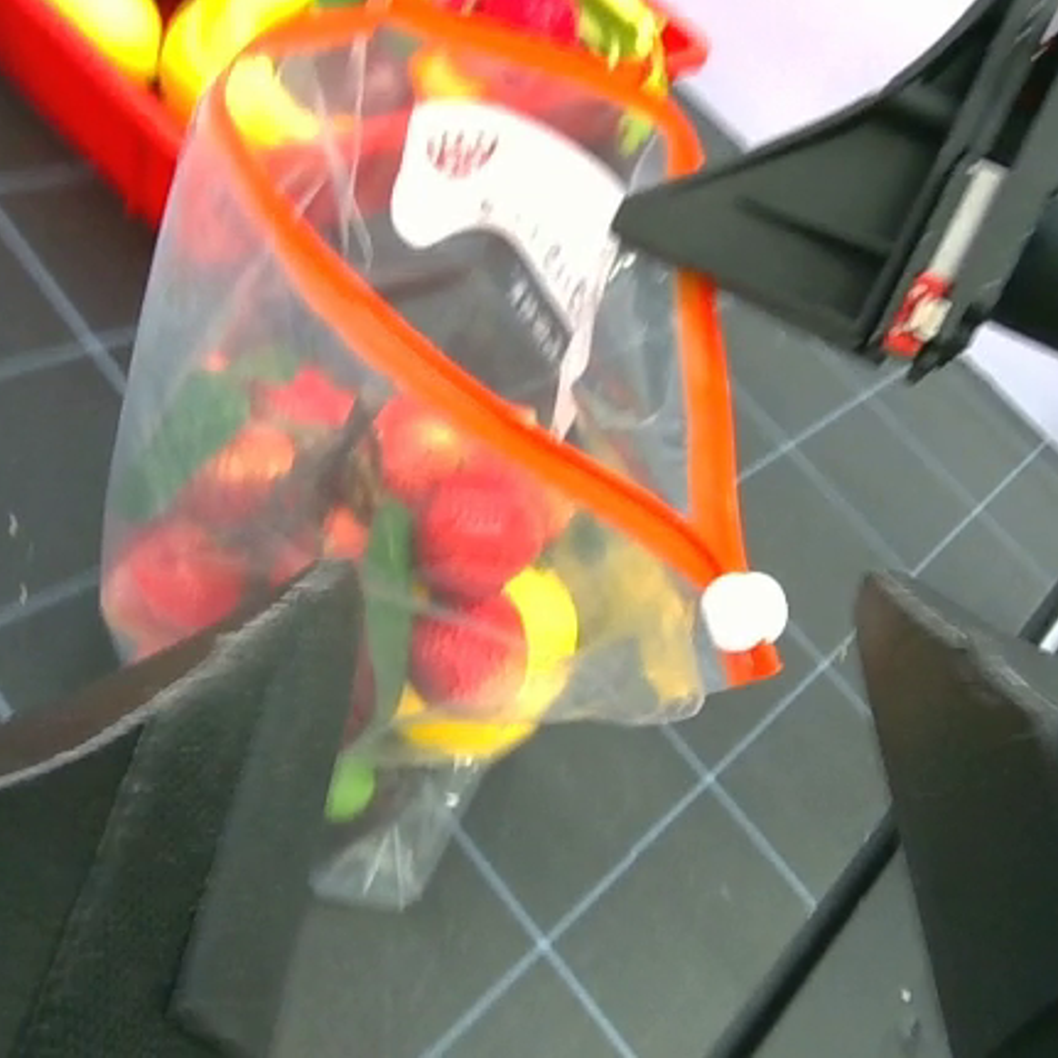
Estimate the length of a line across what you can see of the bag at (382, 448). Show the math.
True span ≈ 17.0 cm
Edge pixels: (110, 501), (724, 383)
Span in pixels = √((724 - 110)² + (501 - 383)²) = 625 px
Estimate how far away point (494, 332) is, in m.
0.33
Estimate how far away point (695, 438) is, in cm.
24.2
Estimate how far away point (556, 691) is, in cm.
23.4
